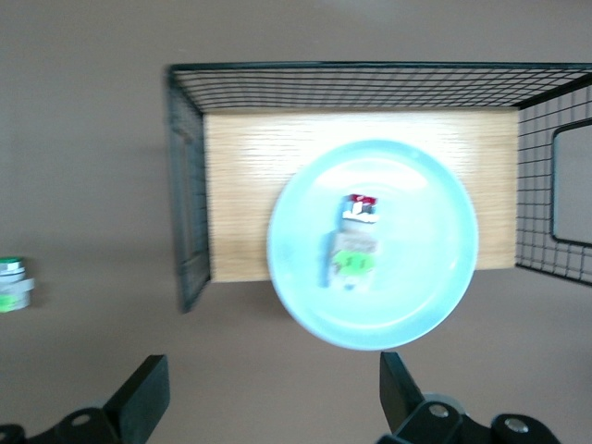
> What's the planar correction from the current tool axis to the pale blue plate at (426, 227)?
right by 12.7 cm / up by 4.7 cm
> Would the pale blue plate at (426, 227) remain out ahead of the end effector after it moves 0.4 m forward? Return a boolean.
false
